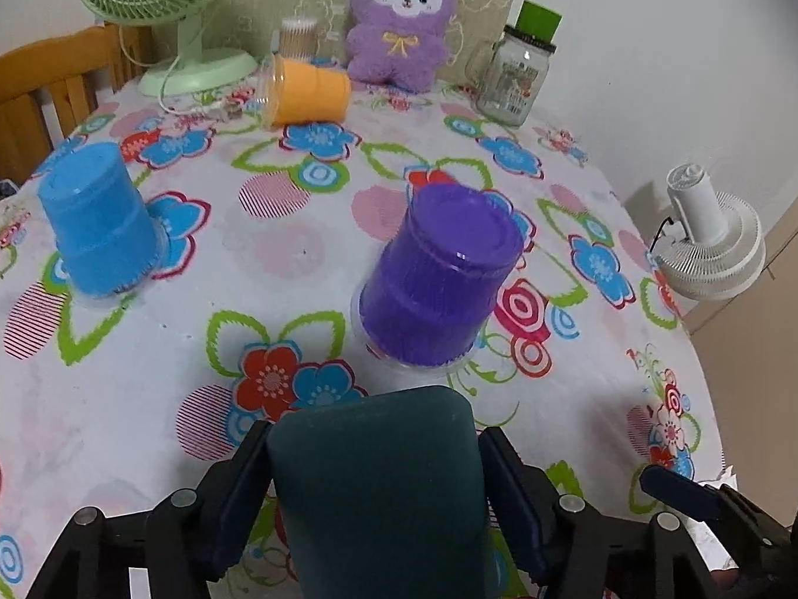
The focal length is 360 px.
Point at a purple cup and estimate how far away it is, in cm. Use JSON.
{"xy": [442, 277], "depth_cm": 14.3}
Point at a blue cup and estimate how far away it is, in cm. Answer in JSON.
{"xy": [99, 224], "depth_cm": 14.1}
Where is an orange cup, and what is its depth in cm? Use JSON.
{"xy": [310, 92], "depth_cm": 27.1}
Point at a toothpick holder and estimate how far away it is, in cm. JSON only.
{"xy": [298, 36], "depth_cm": 37.9}
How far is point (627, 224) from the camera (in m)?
0.35
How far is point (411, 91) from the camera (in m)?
0.41
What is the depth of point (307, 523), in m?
0.09
